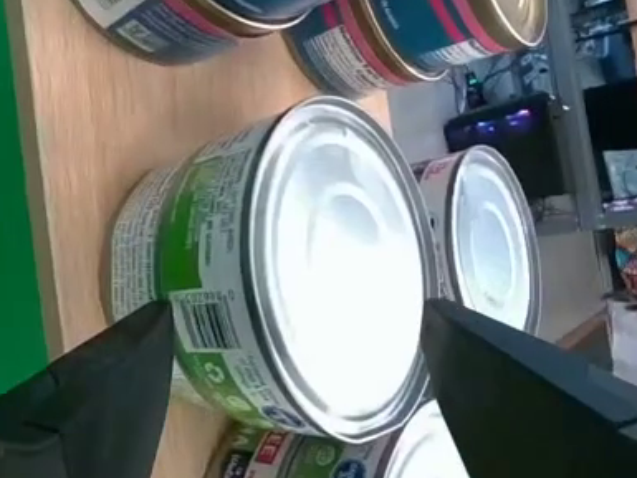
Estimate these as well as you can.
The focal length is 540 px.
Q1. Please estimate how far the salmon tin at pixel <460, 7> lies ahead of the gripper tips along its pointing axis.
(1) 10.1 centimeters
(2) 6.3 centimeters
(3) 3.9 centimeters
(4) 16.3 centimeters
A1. (1) 10.1 centimeters

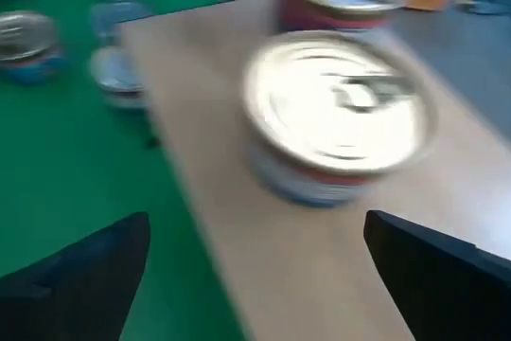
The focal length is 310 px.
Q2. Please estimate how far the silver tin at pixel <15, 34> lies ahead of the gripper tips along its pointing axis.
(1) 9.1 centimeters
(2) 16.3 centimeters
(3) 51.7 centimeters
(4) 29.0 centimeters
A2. (4) 29.0 centimeters

